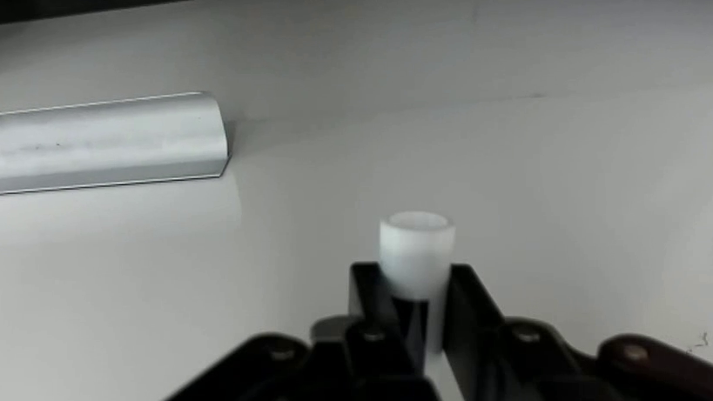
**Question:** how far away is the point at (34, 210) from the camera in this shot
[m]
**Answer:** 0.467

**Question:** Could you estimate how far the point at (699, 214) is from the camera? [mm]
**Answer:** 372

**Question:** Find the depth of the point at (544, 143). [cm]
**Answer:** 47.3

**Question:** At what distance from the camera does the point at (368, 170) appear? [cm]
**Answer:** 46.3

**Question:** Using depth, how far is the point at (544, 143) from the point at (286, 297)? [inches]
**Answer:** 9.3

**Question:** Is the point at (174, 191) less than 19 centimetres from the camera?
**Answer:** No

